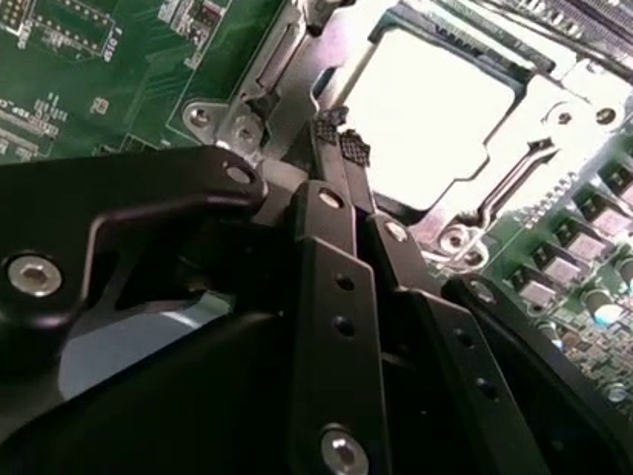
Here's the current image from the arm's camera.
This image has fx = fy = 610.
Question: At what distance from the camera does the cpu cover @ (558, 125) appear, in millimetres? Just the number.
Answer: 161

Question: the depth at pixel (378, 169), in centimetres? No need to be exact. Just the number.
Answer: 17

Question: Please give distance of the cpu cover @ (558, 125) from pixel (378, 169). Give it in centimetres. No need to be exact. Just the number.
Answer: 5

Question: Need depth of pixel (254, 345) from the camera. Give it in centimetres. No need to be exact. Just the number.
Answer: 9

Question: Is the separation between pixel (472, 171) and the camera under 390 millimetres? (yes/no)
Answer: Yes.

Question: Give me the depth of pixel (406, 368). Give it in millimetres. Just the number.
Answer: 97

